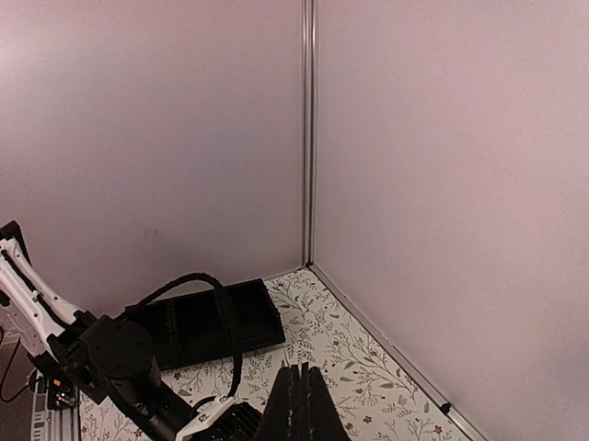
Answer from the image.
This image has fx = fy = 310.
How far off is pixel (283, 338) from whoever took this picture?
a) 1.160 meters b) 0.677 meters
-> b) 0.677 meters
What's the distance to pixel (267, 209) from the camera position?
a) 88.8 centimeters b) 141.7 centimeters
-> a) 88.8 centimeters
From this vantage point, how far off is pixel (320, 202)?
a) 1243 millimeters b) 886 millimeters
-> b) 886 millimeters
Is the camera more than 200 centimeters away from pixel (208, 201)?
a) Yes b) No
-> b) No
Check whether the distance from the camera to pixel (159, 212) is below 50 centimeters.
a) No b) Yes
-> a) No
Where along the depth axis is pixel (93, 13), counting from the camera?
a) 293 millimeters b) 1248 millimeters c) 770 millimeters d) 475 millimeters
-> d) 475 millimeters
